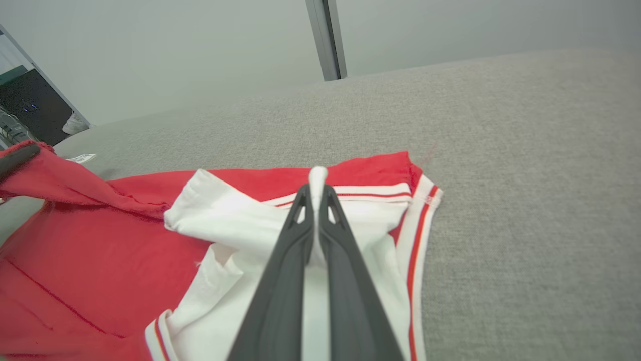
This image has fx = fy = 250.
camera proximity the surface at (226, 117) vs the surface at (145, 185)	surface at (145, 185)
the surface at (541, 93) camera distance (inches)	9
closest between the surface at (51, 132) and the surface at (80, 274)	surface at (80, 274)
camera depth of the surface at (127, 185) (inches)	9
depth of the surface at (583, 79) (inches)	9
